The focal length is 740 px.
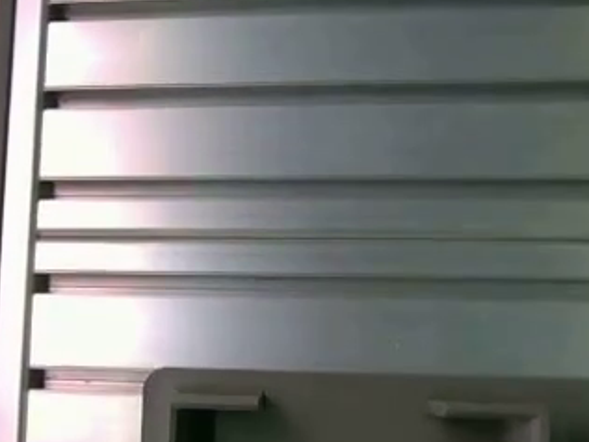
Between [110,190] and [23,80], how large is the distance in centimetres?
6.3

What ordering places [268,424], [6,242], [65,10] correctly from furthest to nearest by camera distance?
[65,10] > [6,242] > [268,424]

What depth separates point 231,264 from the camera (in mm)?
297

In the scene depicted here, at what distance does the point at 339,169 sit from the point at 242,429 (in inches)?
4.34

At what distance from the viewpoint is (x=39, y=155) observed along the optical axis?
309 mm

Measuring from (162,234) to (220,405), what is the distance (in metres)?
0.086

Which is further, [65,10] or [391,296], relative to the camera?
[65,10]

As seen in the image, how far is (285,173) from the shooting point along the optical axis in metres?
0.303

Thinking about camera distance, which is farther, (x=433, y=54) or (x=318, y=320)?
(x=433, y=54)

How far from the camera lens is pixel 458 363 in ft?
0.949

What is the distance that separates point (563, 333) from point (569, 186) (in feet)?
0.190

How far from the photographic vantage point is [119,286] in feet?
0.980

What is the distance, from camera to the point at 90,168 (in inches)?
12.00

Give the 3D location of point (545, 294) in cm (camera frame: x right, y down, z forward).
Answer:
(9.6, 2.9, 29.8)

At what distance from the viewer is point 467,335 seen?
292 mm

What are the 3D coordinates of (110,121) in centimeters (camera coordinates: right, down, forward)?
(-7.8, -4.2, 30.9)

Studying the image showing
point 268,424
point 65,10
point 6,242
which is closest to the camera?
point 268,424

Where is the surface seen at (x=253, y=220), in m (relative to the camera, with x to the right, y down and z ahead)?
(-0.017, 0.000, 0.301)

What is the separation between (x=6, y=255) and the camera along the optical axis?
29.7cm

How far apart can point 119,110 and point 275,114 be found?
6.6cm

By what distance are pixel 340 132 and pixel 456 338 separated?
0.307 feet

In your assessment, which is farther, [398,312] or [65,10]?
[65,10]

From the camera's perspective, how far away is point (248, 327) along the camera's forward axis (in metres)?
0.290
